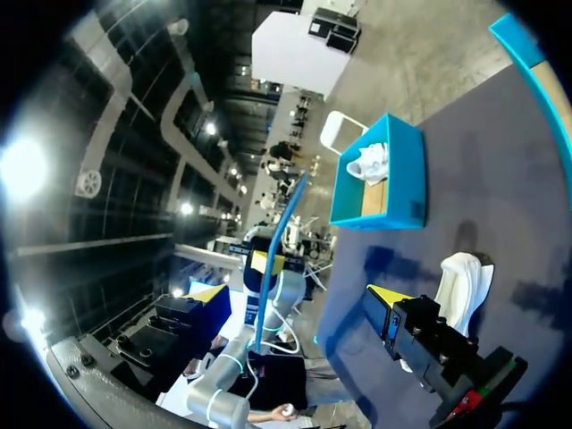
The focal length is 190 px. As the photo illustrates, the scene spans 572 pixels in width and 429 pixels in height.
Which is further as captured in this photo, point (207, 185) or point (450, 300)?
point (207, 185)

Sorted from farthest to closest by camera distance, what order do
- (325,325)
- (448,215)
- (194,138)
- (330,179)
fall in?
1. (194,138)
2. (330,179)
3. (325,325)
4. (448,215)

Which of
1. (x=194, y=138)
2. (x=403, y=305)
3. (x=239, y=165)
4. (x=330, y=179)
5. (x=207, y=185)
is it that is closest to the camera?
(x=403, y=305)

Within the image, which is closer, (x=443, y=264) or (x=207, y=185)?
(x=443, y=264)

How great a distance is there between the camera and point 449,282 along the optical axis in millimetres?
240

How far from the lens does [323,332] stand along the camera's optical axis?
0.873 m

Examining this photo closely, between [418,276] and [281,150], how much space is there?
16.420 ft

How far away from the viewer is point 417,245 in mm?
429

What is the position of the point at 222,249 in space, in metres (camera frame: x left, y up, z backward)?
(2.918, -1.146, -6.718)

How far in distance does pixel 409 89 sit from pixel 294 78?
4.650 metres

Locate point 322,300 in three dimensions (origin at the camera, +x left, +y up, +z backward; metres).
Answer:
(-0.395, -1.357, -2.937)

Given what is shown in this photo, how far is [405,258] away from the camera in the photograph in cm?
46.7

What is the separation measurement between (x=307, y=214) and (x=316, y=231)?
1130mm

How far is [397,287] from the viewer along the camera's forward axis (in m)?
0.467

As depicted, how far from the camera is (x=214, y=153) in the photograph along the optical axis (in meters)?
6.841

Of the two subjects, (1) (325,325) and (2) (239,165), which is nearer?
(1) (325,325)

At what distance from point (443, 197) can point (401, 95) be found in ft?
6.772

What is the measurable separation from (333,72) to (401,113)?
4168 millimetres

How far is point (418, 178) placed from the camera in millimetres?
419

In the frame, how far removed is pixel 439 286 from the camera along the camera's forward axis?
0.322 m

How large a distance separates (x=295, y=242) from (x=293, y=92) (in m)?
5.746

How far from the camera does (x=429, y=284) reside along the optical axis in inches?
13.89

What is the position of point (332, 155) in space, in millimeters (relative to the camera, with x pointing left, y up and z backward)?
(-757, 1428, -3941)
